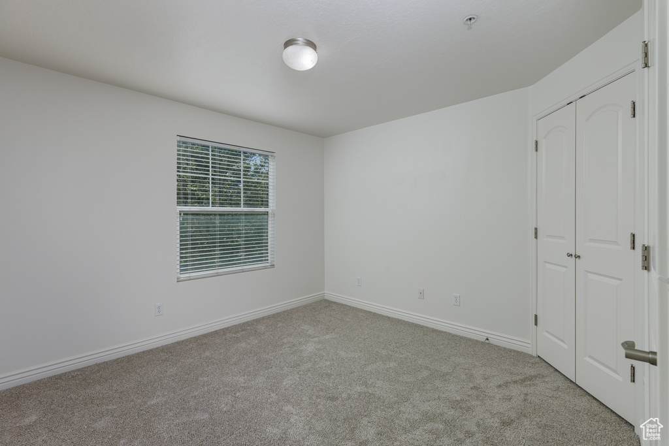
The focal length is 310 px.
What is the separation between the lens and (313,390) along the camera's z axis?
7.53 ft

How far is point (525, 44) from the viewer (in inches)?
85.0

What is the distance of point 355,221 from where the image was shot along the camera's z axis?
4.39 m

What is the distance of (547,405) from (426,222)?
203 centimetres

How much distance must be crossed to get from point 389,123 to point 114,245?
3.34 meters

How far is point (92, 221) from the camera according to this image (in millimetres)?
2730

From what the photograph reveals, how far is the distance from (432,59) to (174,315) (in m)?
3.44

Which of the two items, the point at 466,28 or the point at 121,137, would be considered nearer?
the point at 466,28

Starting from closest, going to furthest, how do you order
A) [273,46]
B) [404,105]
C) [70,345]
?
1. [273,46]
2. [70,345]
3. [404,105]

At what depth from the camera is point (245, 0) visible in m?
1.70

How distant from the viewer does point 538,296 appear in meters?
2.80

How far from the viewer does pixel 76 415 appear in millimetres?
2016

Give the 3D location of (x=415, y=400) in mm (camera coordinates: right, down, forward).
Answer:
(574, 1255, 2156)

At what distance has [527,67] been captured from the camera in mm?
2502

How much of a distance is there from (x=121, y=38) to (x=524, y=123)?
3365 millimetres

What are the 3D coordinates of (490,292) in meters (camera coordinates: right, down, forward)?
(1.62, 0.72, 3.15)

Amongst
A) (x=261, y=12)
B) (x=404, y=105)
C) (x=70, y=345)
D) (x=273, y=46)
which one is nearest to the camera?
(x=261, y=12)

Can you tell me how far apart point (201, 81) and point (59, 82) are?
1.14 m

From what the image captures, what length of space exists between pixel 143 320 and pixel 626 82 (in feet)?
14.1

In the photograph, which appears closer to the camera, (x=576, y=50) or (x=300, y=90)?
(x=576, y=50)

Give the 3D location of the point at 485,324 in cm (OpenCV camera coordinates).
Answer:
(157, 107, 319)

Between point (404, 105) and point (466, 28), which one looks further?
point (404, 105)

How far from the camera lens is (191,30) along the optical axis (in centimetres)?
198
